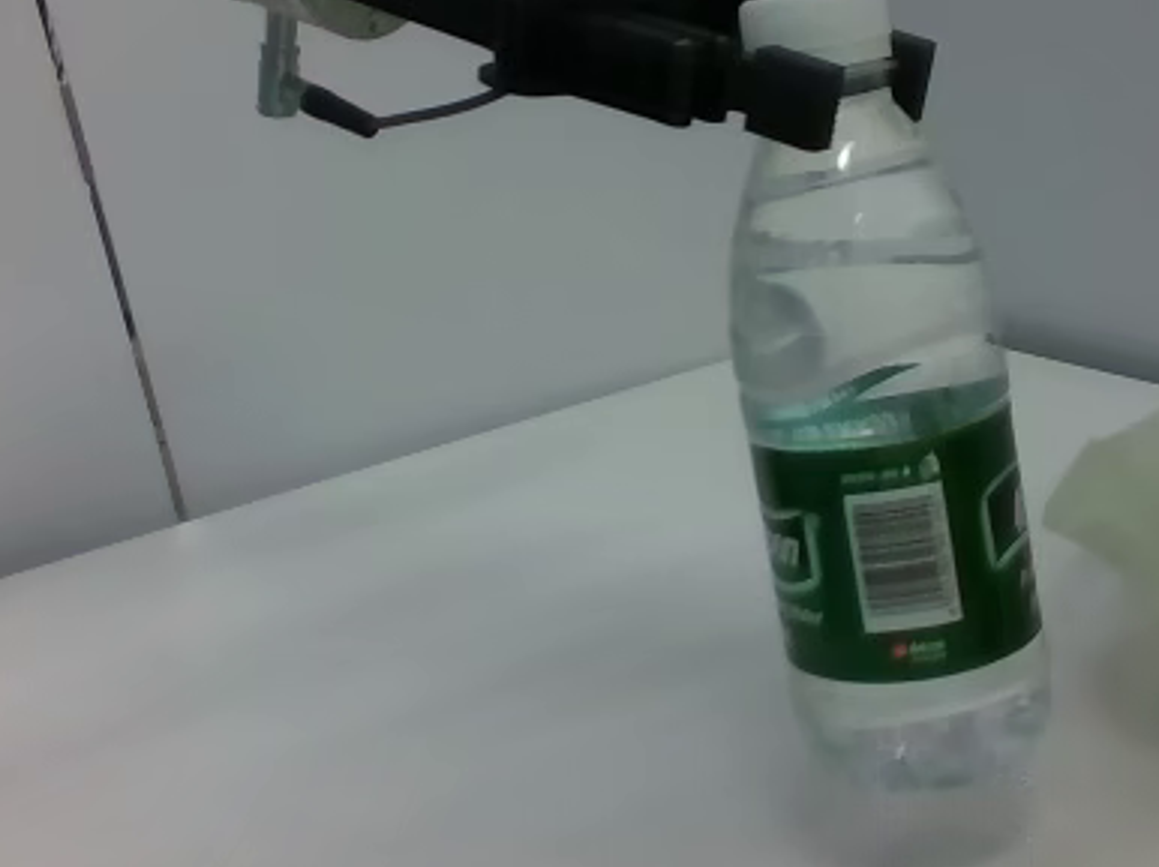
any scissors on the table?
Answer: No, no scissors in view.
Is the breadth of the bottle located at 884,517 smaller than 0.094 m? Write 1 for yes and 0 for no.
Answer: 1
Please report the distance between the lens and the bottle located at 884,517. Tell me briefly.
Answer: Approximately 0.398 m.
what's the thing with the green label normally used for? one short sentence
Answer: It's used for holding drinking water.
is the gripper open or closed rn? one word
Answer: Closed
